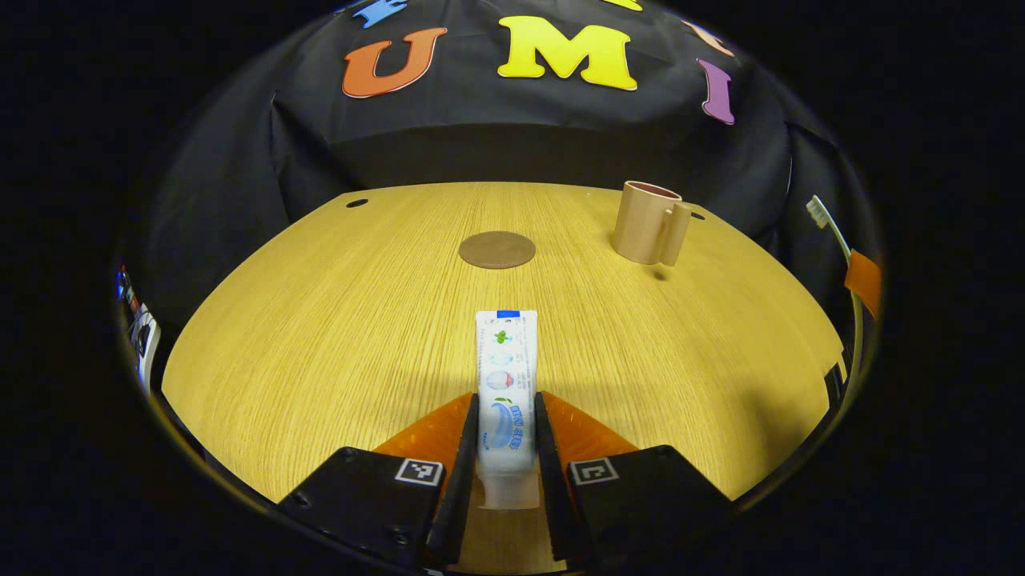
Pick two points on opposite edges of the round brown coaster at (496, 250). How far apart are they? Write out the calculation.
Actual size ≈ 9.1 cm
Edge pixels: (459, 250), (536, 250)
Size in the image = 536 − 459 = 77 px
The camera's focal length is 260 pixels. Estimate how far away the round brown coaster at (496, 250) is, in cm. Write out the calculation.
Depth = focal length × actual size ÷ size in the image = 260 × 9.1 ÷ 77 = 30.7 cm
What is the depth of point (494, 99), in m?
0.420
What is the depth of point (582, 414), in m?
0.112
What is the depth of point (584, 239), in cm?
33.1
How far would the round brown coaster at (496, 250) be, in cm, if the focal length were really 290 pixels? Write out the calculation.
Depth = focal length × actual size ÷ size in the image = 290 × 9.1 ÷ 77 = 34.3 cm
